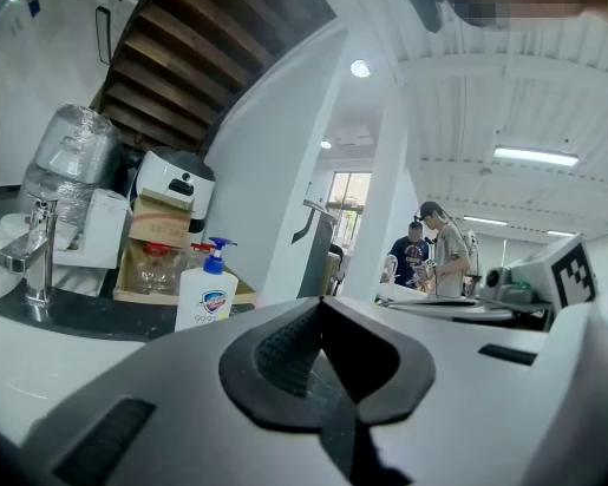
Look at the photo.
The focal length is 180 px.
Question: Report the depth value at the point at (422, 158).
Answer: Around 2.44 m.

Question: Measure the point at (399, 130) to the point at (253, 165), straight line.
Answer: Estimated: 1.33 m.

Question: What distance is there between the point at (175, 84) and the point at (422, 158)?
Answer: roughly 3.56 m

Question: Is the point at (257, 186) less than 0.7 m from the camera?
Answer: no

